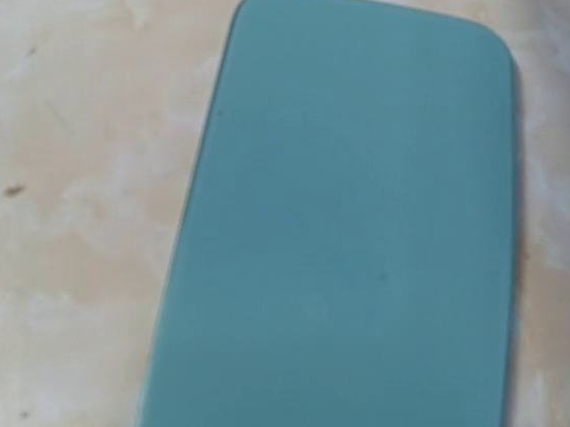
**Question:** i need the depth for the surface at 192,423
Report lengths in centimetres. Digits only.
**Answer:** 9.6

**Question:** Depth reading at the surface at 337,63? Report lengths in centimetres. Digits only.
**Answer:** 12.3

**Question:** Depth of the surface at 129,167 from the viewer? Report lengths in centimetres. Digits only.
**Answer:** 11.8

**Question:** what's the real distance the surface at 337,63 to the surface at 129,167
Report lengths in centimetres. Digits only.
**Answer:** 5.5

**Question:** Estimate the camera's range to the surface at 133,231. Report lengths in centimetres. Digits only.
**Answer:** 11.3

**Question:** What's the depth of the surface at 131,403 in this frame? Report lengths in centimetres. Digits only.
**Answer:** 10.1

